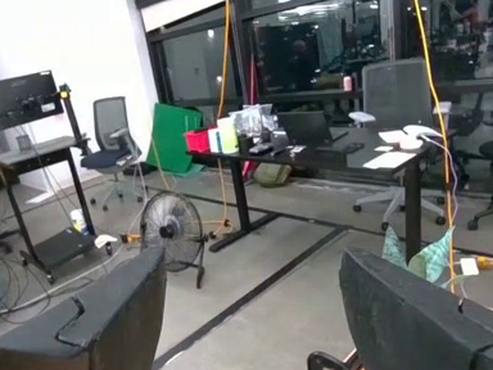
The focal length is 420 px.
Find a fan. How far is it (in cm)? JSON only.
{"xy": [171, 222], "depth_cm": 307.1}
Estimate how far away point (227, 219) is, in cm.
394.3
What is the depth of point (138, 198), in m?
4.723
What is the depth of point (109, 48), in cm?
537.0
